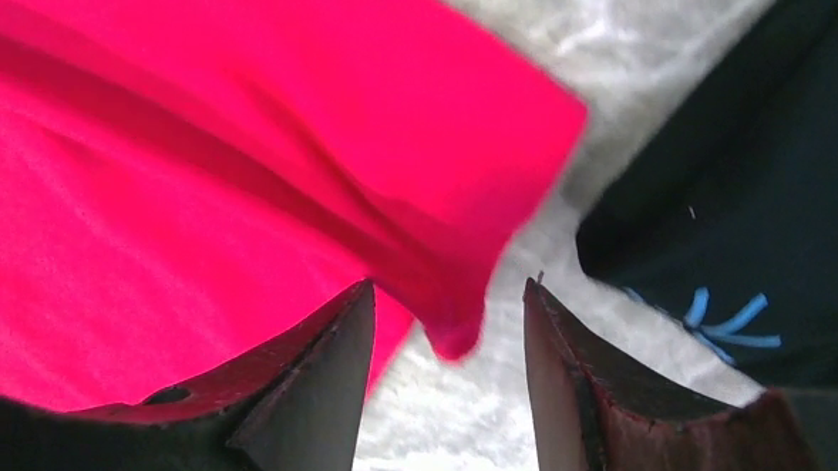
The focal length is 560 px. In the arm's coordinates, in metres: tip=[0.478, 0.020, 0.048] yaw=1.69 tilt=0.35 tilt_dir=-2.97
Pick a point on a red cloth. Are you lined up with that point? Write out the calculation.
Red cloth: pixel (251, 124)
Spot straight below the gripper: (452, 239)
Error right in the picture ≈ -0.057 m
Error up in the picture ≈ 0.036 m
Picture right, in the arm's axes = (cos(yaw), sin(yaw)) = (cos(1.69), sin(1.69)) = (-0.119, 0.993)
Picture up, in the arm's axes = (-sin(yaw), cos(yaw)) = (-0.993, -0.119)
Move = error right × picture right + error up × picture up = -0.057 × (-0.119, 0.993) + 0.036 × (-0.993, -0.119) = (-0.029, -0.061) m
New position = tip + move = (0.478, 0.020) + (-0.029, -0.061) = (0.449, -0.041) m
Length of the move = √((-0.029)² + (-0.061)²) = 0.068 m
Lined up (within 0.02 m)? 0.068 ≥ 0.02, so no
